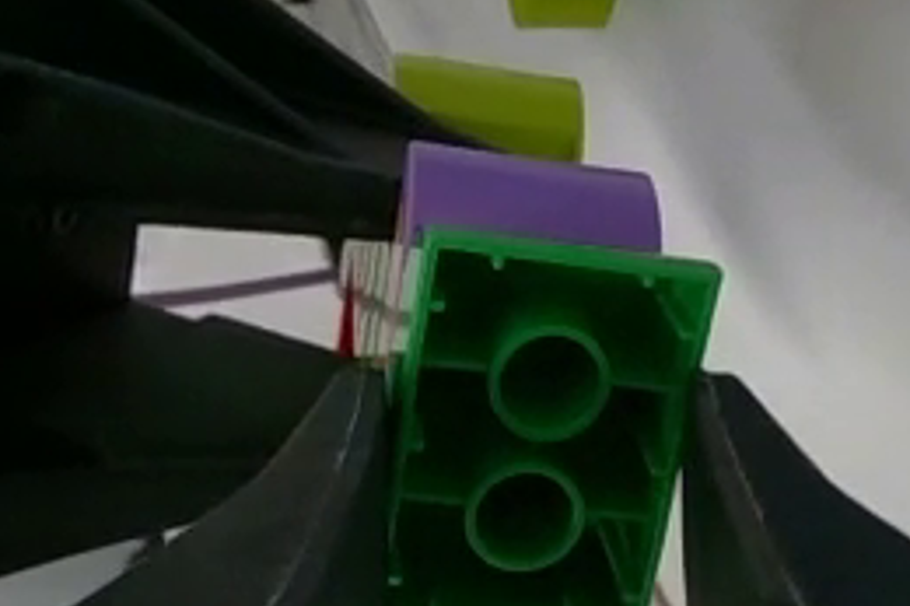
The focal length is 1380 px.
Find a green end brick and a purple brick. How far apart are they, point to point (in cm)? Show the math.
Green end brick: at (547, 373), depth ≈ 15.1 cm
Purple brick: at (453, 187), depth ≈ 16.9 cm
Difference across the image ≈ 2.4 cm
Depth difference = 16.9 − 15.1 = 1.8 cm
Distance = √(difference across the image² + depth difference²) = √(2.4² + 1.8²) = 3.0 cm
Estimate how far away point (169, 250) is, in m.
0.934
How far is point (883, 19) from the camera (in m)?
0.319
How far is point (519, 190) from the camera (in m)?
0.170
